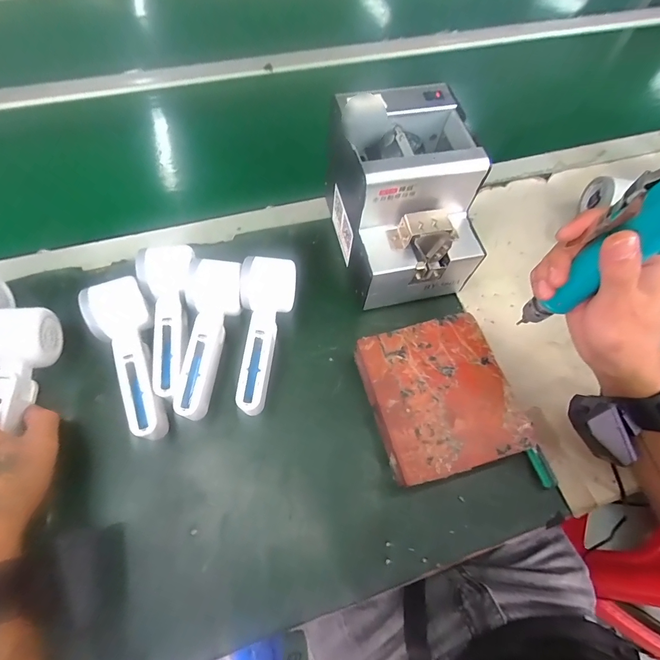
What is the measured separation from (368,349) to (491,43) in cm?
72.6

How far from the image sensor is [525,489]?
359 mm

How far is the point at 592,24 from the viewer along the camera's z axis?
762 millimetres

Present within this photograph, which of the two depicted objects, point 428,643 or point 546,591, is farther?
point 546,591

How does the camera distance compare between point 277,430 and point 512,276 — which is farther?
point 512,276

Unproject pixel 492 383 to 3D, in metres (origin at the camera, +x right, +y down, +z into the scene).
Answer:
(0.157, 0.051, 0.361)

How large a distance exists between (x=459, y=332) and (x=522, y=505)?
17.4 cm

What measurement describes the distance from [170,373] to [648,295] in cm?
39.3

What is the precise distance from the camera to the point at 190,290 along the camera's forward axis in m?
0.390

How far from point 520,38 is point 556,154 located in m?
0.344

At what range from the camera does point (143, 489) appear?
1.134 ft

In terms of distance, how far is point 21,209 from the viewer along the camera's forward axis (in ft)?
2.380

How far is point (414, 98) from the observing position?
372 millimetres

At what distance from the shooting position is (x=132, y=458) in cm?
35.9

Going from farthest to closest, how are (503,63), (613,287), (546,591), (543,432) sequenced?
(503,63) > (546,591) > (543,432) > (613,287)

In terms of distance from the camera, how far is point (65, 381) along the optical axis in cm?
38.4

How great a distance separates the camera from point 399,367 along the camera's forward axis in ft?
1.195

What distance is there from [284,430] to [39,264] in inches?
13.49

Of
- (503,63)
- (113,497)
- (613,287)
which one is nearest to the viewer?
(613,287)

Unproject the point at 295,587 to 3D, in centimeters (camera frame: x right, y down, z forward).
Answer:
(-2.9, 21.6, 31.3)

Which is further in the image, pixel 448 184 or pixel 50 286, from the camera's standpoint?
pixel 50 286

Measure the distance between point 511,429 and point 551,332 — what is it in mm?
149

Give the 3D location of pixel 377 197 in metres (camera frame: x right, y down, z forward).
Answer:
(0.044, -0.123, 0.344)
